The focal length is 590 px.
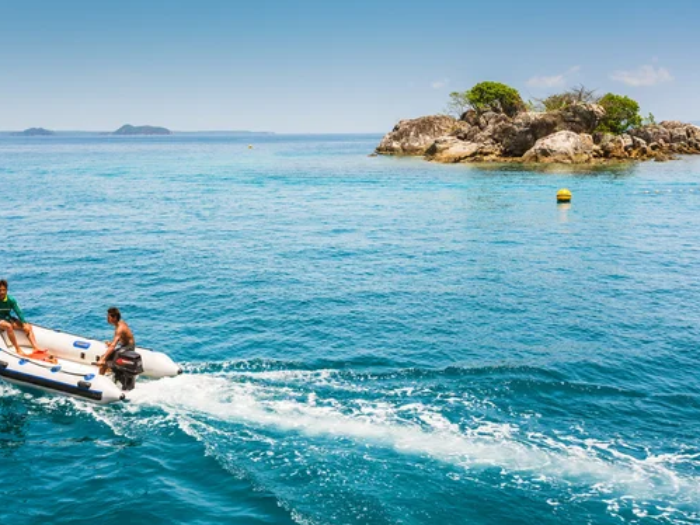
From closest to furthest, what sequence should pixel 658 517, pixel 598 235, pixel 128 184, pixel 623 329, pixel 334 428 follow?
pixel 658 517
pixel 334 428
pixel 623 329
pixel 598 235
pixel 128 184

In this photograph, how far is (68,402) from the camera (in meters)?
17.1

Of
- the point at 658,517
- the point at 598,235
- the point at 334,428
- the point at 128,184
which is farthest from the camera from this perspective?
the point at 128,184

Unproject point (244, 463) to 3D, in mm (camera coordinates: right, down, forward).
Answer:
(-2495, 4775, 13916)

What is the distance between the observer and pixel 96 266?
31577 mm

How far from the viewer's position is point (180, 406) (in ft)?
54.6

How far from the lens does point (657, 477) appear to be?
13.2 m

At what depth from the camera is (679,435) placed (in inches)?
592

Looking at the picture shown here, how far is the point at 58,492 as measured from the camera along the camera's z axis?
1312 cm

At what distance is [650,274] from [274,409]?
2211 centimetres

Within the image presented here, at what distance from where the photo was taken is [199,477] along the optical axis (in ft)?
44.5

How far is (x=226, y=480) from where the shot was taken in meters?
13.4

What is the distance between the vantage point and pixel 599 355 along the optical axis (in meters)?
19.8

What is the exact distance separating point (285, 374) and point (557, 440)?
8.18 m

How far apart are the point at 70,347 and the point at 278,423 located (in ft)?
26.9

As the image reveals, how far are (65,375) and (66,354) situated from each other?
7.85ft

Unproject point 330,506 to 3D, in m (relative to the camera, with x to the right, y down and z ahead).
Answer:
(-0.41, 5.11, 12.32)

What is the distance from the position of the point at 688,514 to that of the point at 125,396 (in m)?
14.3

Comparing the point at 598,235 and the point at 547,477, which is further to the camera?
the point at 598,235

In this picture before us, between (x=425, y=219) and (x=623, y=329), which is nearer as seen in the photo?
(x=623, y=329)

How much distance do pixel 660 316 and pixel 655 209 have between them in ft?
97.2

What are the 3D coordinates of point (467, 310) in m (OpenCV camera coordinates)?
(4.88, 2.00, 24.34)

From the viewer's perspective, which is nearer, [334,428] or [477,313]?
[334,428]
